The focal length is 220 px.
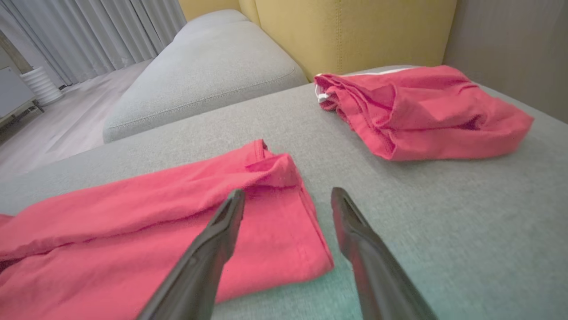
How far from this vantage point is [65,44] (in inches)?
104.75

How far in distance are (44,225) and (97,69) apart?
391.2 centimetres

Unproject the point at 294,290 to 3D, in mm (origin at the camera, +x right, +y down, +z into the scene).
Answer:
(6, 69, 132)

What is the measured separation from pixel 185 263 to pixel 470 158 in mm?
219

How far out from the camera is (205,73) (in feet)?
1.877

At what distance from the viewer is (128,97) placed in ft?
1.918

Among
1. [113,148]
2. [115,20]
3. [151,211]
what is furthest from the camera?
[115,20]

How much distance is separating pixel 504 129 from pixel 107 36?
3.986 m

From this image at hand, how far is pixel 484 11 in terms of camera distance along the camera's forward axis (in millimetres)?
414

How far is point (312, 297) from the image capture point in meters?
0.128

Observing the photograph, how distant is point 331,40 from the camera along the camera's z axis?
1.536ft

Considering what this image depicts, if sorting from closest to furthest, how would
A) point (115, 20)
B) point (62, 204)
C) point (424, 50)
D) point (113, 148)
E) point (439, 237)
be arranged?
point (439, 237), point (62, 204), point (113, 148), point (424, 50), point (115, 20)

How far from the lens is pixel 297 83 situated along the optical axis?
55.1 cm

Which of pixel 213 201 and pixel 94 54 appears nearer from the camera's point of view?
pixel 213 201

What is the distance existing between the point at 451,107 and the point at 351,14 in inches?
14.29

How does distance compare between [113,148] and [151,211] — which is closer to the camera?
[151,211]

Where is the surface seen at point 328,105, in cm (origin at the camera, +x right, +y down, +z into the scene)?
(5.4, -8.9, 26.8)

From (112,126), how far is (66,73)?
3693mm

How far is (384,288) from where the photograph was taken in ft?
0.204

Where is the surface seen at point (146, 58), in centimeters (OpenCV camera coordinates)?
(-191.8, -164.8, 297.6)

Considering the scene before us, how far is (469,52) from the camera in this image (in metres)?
0.474

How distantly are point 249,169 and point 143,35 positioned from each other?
3706 millimetres

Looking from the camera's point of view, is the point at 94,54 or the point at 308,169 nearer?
the point at 308,169
